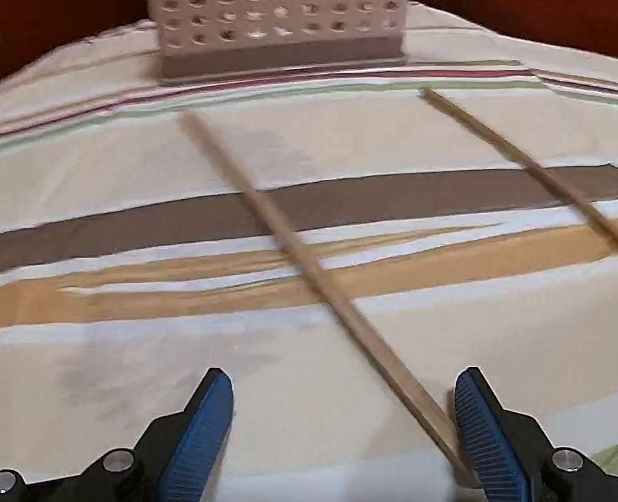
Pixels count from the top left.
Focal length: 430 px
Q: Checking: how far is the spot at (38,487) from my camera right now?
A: 6.9 cm
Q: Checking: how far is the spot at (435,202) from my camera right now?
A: 18.3 cm
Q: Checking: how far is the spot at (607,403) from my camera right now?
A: 11.2 cm
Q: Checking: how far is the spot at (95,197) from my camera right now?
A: 19.8 cm
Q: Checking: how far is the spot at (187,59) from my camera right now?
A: 27.6 cm
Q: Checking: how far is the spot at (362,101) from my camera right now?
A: 25.2 cm
